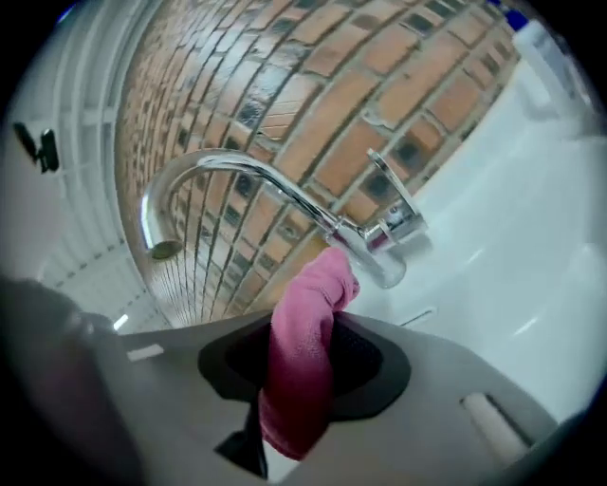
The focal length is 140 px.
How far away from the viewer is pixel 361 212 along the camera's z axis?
8.28 inches

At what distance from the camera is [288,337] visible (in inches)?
2.67

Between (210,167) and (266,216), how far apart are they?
0.508ft

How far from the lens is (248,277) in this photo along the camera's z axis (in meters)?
0.37

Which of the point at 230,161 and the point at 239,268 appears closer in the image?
the point at 230,161

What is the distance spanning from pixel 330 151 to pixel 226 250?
33.2 cm

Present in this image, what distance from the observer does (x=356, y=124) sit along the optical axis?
16.0 centimetres

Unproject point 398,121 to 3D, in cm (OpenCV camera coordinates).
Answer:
(12.5, -15.9, 13.9)

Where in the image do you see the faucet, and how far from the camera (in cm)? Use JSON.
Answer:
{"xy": [292, 193], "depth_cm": 15.2}

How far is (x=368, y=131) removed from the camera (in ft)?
0.52

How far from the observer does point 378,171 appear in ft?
0.58

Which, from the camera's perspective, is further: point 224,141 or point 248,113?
point 224,141

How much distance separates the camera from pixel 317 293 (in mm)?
87

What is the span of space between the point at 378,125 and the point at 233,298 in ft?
1.92

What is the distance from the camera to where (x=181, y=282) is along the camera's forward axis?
604 millimetres

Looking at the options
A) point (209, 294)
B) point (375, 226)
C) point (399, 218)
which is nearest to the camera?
point (399, 218)

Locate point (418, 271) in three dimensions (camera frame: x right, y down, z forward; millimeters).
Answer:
(132, 37, 141)

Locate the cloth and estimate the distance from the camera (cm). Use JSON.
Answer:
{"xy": [308, 350], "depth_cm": 6.3}

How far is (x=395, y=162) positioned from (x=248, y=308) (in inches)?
21.82
